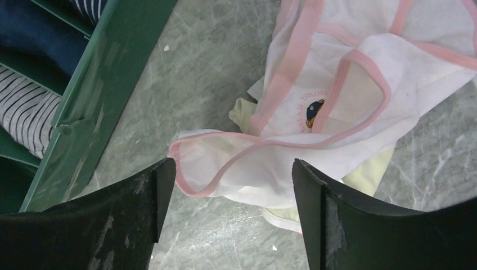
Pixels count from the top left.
1. Hey, if someone wanted to slide the cloth located at <376, 56> so it lines up with the gripper, would they push it right or left in the photo?
left
2. If the robot picked up the garment located at <28, 102>, would it need to carry it left or right to reach the cloth located at <376, 56>?
right
3. Vertical direction only, in the image: which way is the cloth located at <376, 56> from the garment located at <28, 102>, up or down?
up
